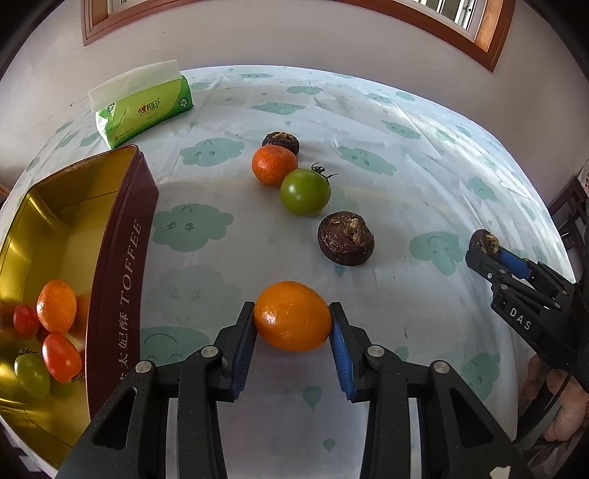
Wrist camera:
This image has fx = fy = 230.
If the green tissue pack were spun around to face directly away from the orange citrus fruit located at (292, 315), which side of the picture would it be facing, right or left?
Left
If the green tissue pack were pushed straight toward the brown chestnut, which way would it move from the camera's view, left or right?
Right
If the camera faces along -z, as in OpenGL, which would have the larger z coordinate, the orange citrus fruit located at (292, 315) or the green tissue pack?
The orange citrus fruit
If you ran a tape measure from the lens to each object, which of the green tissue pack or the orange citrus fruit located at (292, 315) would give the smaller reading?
The orange citrus fruit
